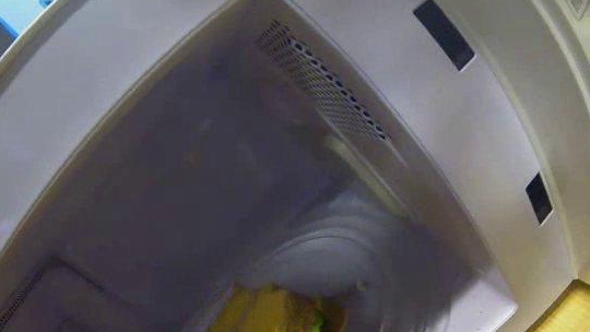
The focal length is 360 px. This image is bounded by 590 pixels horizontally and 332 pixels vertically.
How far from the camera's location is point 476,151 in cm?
9.3

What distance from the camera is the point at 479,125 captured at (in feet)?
0.296

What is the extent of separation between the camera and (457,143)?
9.1 cm

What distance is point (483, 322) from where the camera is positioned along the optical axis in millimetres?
123

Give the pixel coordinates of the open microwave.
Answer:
(318, 129)

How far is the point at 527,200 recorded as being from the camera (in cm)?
10.2

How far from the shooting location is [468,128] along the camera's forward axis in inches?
3.55

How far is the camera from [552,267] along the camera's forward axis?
115 millimetres

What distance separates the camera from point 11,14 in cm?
32.0
